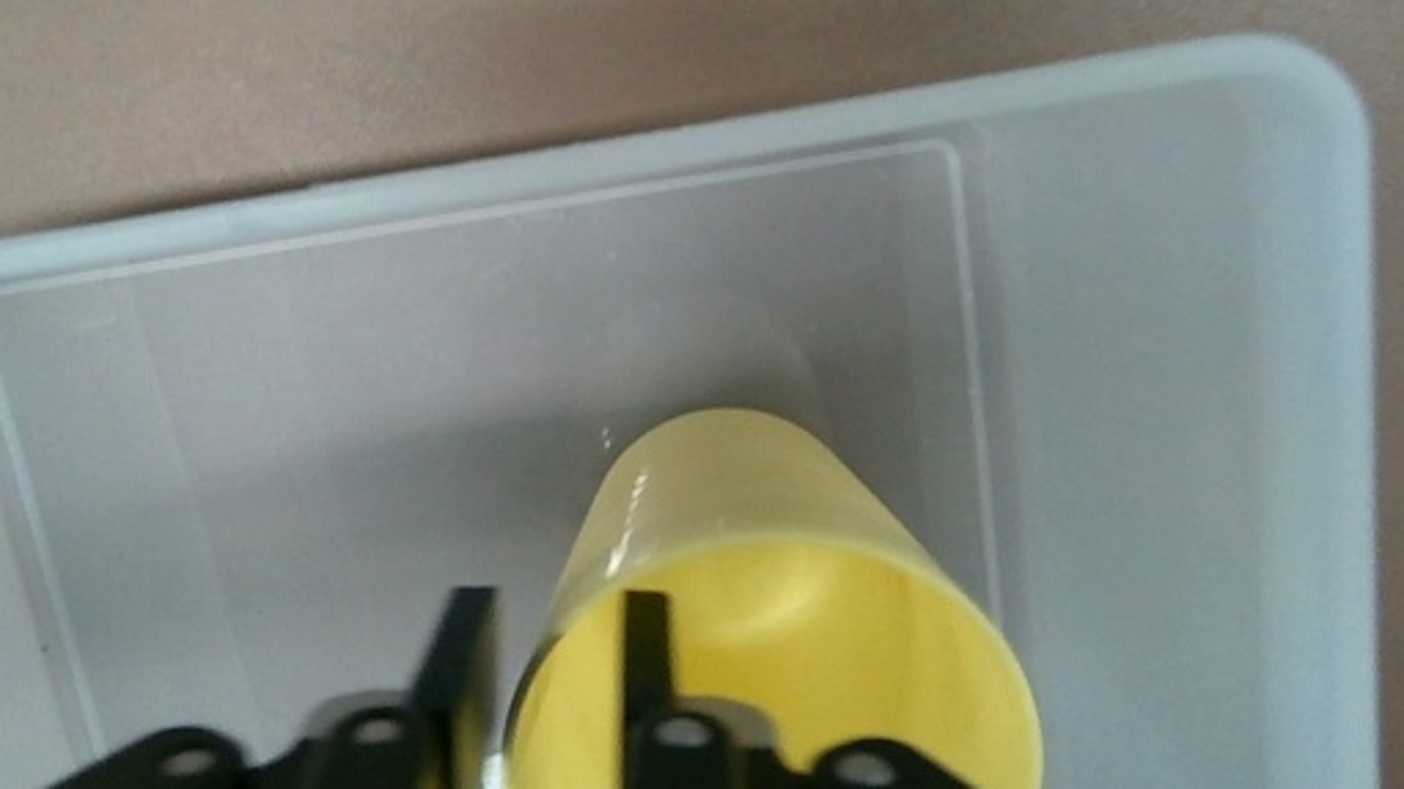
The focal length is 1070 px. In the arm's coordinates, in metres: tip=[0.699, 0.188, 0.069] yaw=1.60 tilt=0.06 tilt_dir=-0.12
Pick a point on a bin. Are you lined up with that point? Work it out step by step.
Bin: pixel (1163, 303)
Where the gripper would land: (559, 678)
Offset right in the image ~ 0.125 m
Offset up in the image ~ 0.047 m
Image right, in the arm's axes = (cos(yaw), sin(yaw)) = (cos(1.60), sin(1.60)) = (-0.029, 1.000)
Image up, in the arm's axes = (-sin(yaw), cos(yaw)) = (-1.000, -0.029)
Move = offset right * image right + offset up * image up = 0.125 * (-0.029, 1.000) + 0.047 * (-1.000, -0.029) = (-0.051, 0.124) m
Goal = tip + move = (0.699, 0.188) + (-0.051, 0.124) = (0.648, 0.312) m
Distance to move = sqrt((-0.051)**2 + 0.124**2) = 0.134 m
Lined up (within 0.02 m)? 0.134 >= 0.02, so no
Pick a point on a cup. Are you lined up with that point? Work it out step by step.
Cup: pixel (795, 633)
Where the gripper would land: (559, 678)
Offset right in the image ~ 0.045 m
Offset up in the image ~ -0.020 m (measured parallel to the ground, though from here the point appears above the landing spot)
Image right, in the arm's axes = (cos(yaw), sin(yaw)) = (cos(1.60), sin(1.60)) = (-0.029, 1.000)
Image up, in the arm's axes = (-sin(yaw), cos(yaw)) = (-1.000, -0.029)
Move = offset right * image right + offset up * image up = 0.045 * (-0.029, 1.000) + (-0.020) * (-1.000, -0.029) = (0.019, 0.046) m
Goal = tip + move = (0.699, 0.188) + (0.019, 0.046) = (0.718, 0.234) m
Distance to move = sqrt(0.019**2 + 0.046**2) = 0.050 m
Lined up (within 0.02 m)? 0.050 >= 0.02, so no
